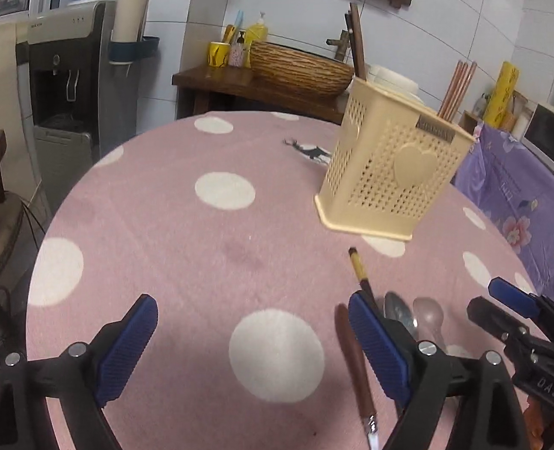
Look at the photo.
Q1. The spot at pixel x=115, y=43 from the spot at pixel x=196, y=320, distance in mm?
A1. Around 749 mm, point to point.

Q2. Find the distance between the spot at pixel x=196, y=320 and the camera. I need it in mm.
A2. 169 mm, roughly.

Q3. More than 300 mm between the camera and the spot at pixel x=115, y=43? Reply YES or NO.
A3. YES

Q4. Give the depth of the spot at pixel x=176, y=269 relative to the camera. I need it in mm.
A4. 195 mm or so.

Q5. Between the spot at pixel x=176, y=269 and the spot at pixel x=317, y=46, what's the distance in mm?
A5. Estimated: 1175 mm.

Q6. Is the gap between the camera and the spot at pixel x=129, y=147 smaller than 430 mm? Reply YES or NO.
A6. YES

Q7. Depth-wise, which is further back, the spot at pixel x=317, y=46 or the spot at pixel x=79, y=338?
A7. I think the spot at pixel x=317, y=46.

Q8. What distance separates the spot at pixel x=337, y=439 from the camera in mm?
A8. 126 mm.

